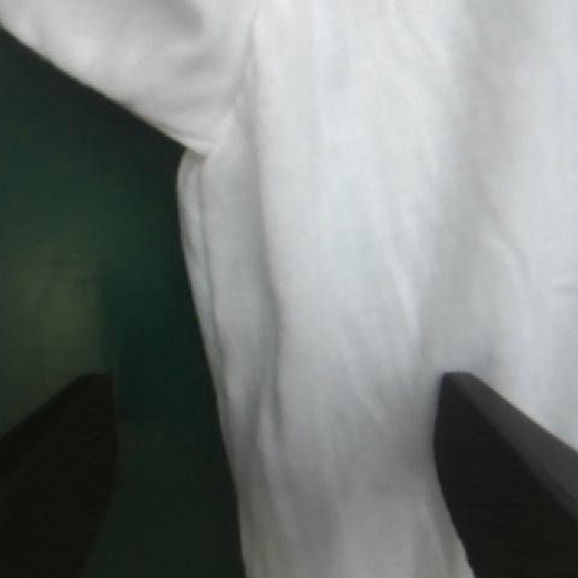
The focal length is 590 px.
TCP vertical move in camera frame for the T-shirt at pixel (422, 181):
up
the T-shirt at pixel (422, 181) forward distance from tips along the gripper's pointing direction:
1.2 cm
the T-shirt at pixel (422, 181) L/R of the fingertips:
right
